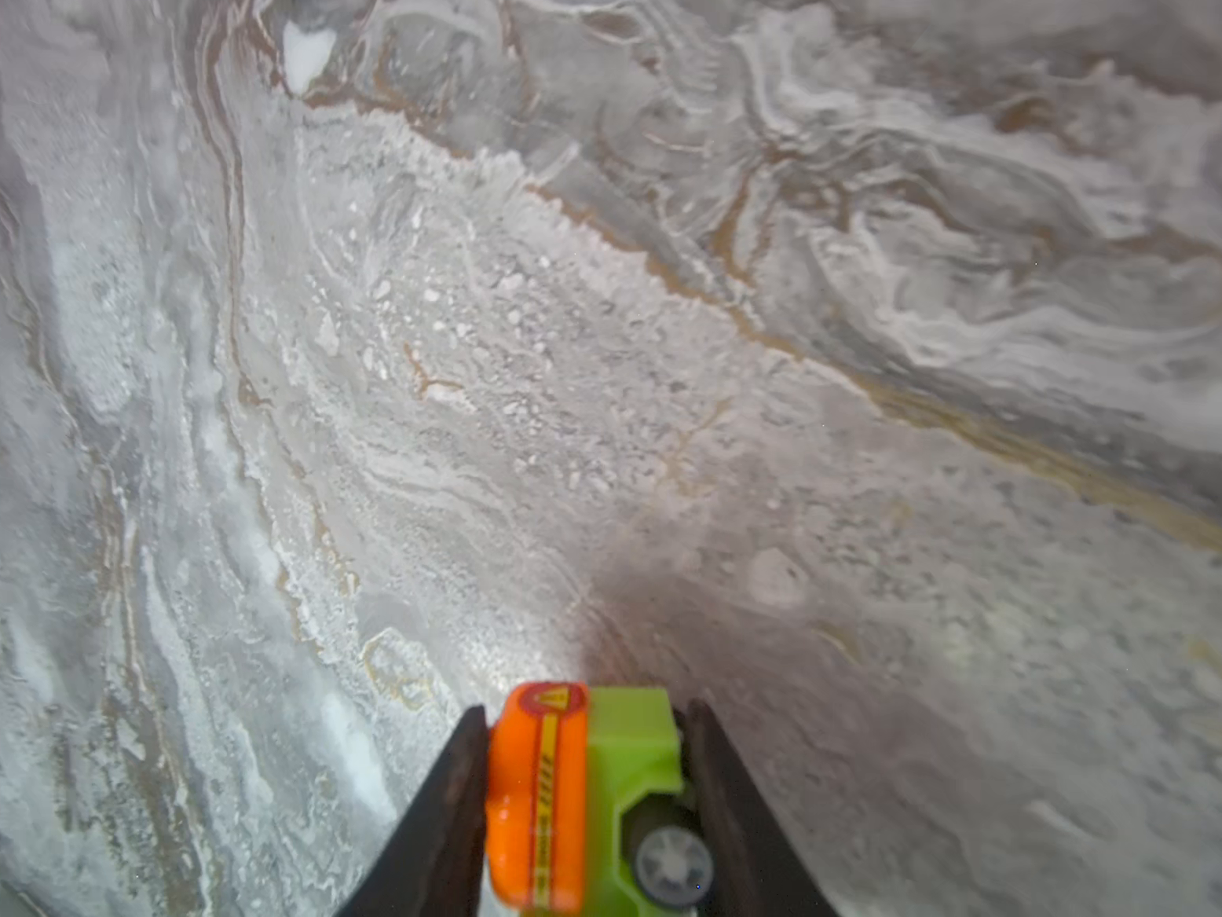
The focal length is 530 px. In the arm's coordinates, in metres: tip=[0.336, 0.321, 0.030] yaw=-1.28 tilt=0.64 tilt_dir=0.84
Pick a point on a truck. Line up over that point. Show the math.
Truck: pixel (584, 789)
Where the gripper would land: (583, 738)
Error right in the picture ≈ 0.005 m
Error up in the picture ≈ 0.000 m
Picture right, in the arm's axes = (cos(yaw), sin(yaw)) = (cos(-1.28), sin(-1.28)) = (0.287, -0.958)
Picture up, in the arm's axes = (-sin(yaw), cos(yaw)) = (0.958, 0.287)
Move = error right × picture right + error up × picture up = 0.005 × (0.287, -0.958) + 0.000 × (0.958, 0.287) = (0.001, -0.005) m
New position = tip + move = (0.336, 0.321) + (0.001, -0.005) = (0.337, 0.316) m
Distance to move = √(0.001² + (-0.005)²) = 0.005 m
Lined up before moving (within 0.02 m)? 0.005 < 0.02, so yes
